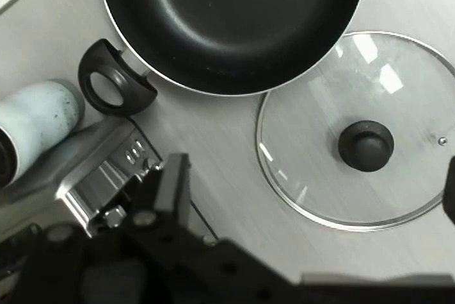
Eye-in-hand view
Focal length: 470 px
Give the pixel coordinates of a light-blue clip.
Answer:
Light-blue clip not visible.
